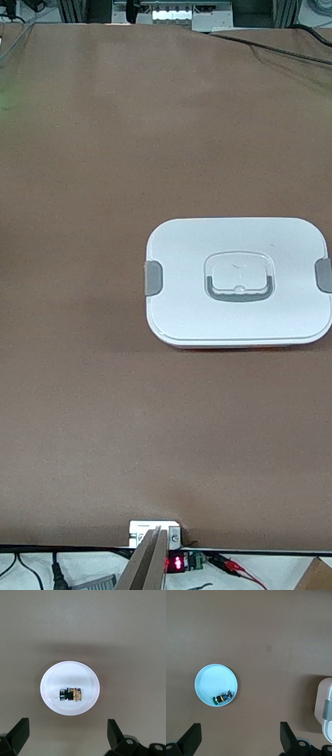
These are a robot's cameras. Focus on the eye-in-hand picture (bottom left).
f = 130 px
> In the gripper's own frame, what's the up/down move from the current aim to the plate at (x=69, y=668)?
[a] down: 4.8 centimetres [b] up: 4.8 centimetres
b
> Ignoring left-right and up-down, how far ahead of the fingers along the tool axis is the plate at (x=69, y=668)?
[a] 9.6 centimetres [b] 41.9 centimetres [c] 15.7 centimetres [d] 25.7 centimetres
d
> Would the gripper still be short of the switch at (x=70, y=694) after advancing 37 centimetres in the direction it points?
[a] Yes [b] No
b
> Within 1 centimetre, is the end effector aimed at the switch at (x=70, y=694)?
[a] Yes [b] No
b
